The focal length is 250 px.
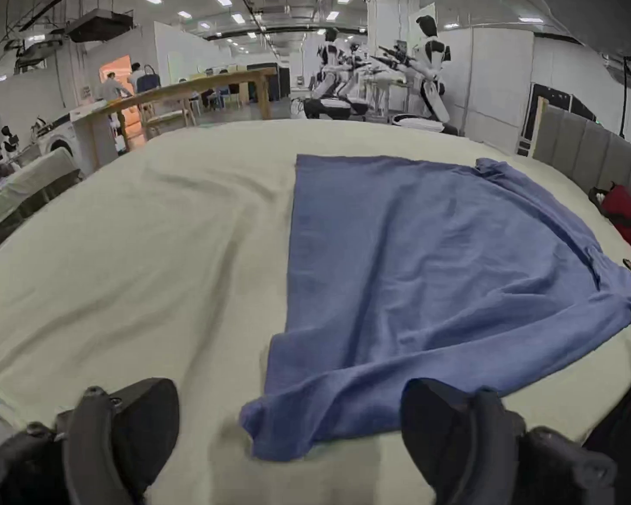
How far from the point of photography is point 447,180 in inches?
15.61

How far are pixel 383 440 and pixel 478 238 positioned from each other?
24.7 centimetres

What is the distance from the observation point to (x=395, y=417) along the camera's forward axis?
0.113m

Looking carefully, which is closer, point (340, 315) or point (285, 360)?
point (285, 360)

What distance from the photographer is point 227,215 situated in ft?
0.912

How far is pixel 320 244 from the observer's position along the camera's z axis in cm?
23.4

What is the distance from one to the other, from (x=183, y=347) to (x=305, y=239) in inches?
5.80

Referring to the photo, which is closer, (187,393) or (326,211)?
(187,393)

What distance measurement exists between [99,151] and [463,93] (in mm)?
4374

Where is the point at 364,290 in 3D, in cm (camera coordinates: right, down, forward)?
(3.9, 2.9, 18.7)

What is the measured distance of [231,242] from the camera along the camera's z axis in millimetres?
236

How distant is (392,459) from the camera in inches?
3.70

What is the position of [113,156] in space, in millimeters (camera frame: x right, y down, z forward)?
(-2057, -1057, 1851)

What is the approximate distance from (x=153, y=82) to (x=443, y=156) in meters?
2.493

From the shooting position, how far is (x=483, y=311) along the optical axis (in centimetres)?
16.7

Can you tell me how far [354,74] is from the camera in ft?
12.884

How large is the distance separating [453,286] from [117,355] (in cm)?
27.6

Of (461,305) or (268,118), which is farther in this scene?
(268,118)

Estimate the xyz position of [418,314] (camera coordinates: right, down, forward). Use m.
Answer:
(0.078, 0.046, 0.173)

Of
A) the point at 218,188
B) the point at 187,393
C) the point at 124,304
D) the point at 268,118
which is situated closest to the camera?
the point at 187,393

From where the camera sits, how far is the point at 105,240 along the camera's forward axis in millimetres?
242

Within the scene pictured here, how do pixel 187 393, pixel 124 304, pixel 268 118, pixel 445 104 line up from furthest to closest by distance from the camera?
pixel 445 104
pixel 268 118
pixel 124 304
pixel 187 393

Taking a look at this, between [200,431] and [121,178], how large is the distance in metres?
0.609
